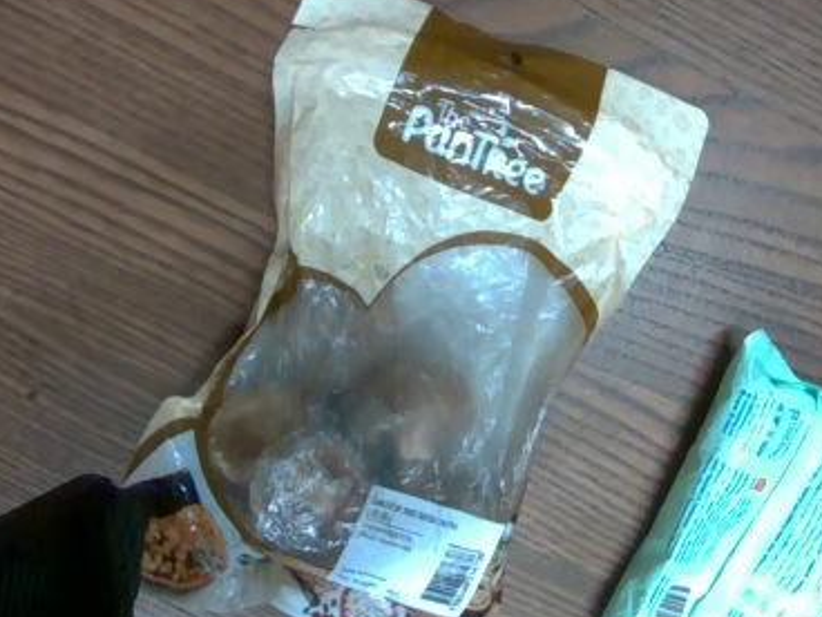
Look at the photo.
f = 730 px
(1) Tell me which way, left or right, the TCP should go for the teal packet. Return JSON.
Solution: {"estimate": "right"}
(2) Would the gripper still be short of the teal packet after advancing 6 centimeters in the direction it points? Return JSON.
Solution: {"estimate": true}
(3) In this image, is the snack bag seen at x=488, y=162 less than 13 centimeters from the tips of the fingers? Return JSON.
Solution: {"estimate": false}
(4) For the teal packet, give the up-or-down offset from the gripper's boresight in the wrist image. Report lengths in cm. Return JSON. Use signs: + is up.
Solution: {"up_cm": -15.4}
